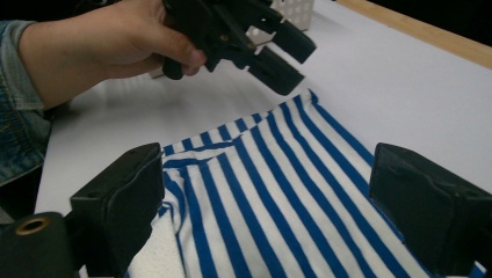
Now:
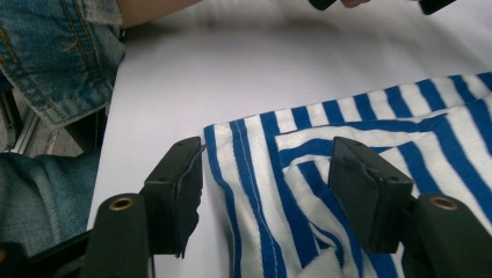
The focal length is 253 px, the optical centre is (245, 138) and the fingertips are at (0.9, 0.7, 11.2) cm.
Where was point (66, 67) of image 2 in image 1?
[1, 144]
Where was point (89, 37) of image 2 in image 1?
[19, 120]
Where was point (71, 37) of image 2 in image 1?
[5, 122]
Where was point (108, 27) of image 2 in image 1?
[33, 111]
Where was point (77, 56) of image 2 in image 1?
[10, 134]
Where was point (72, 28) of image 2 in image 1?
[6, 115]
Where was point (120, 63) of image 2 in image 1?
[48, 136]
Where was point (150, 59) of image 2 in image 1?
[72, 132]
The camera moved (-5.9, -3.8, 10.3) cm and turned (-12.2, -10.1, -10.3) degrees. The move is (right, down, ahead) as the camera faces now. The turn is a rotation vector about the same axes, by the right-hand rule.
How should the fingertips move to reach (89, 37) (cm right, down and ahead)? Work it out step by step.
Same point in image 1: (19, 120)
Lens distortion: small
Corrected for the turn = (19, 120) rotated by (12.2, 10.1, 10.3) degrees = (90, 36)
Parallax in x = 90 - 89 = 1 px, too small to triangulate
Depth: about 17.2 cm
Right of the camera: about -10.7 cm
Down from the camera: about -7.0 cm
From the fingertips = (right, down, depth) - fingertips = (-10.7, -7.0, 17.2) - (0.9, 0.7, 11.2) = (-11.6, -7.7, 6.0) cm
If I closed now, would that point be between the fingertips? no
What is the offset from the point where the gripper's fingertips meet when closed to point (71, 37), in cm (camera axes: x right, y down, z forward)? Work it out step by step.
Same point in image 1: (5, 122)
Lens distortion: small
Corrected for the turn = (5, 122) rotated by (12.2, 10.1, 10.3) degrees = (79, 36)
Parallax in x = 79 - 71 = 8 px, too small to triangulate
Depth: about 16.5 cm
Right of the camera: about -11.5 cm
Down from the camera: about -6.7 cm
From the fingertips = (right, down, depth) - fingertips = (-11.5, -6.7, 16.5) - (0.9, 0.7, 11.2) = (-12.4, -7.4, 5.3) cm
If I closed now, would that point be between the fingertips? no
